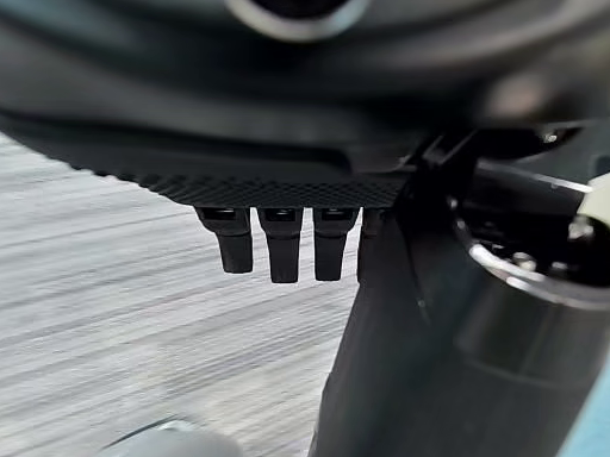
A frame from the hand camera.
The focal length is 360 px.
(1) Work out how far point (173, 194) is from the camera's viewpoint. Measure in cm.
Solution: About 8.2 cm.
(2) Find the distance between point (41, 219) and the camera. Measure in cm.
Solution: About 55.7 cm.
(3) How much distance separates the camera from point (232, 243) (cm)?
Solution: About 16.8 cm.
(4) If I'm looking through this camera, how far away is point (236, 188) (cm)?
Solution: About 7.0 cm.
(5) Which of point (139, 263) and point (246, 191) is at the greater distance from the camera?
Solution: Point (139, 263).
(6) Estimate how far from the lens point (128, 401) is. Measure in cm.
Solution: About 50.2 cm.
